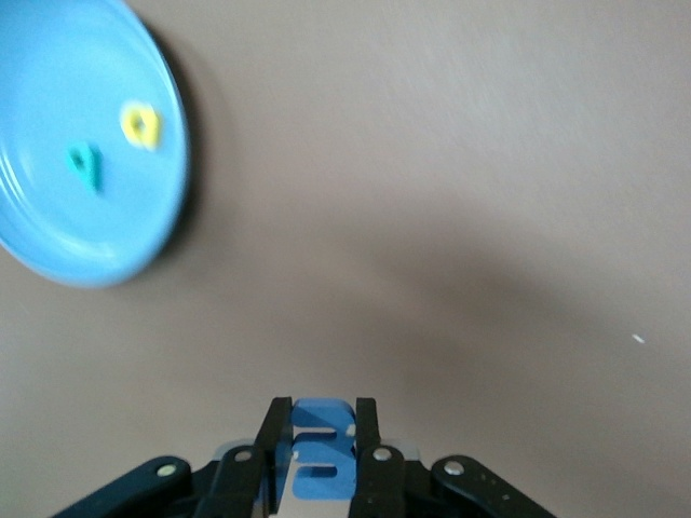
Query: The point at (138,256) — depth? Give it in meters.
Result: Measured from the camera, the point at (138,256) is 0.280 m away.
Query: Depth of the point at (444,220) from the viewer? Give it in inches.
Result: The camera sees the point at (444,220) at a depth of 9.7 in.
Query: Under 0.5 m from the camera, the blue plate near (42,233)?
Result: yes
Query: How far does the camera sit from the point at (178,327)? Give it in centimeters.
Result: The depth of the point at (178,327) is 31.5 cm.
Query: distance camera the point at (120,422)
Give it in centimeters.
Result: The point at (120,422) lies at roughly 35.3 cm from the camera.
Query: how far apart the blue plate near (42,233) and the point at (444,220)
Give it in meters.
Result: The point at (444,220) lies at a distance from the blue plate near (42,233) of about 0.294 m.
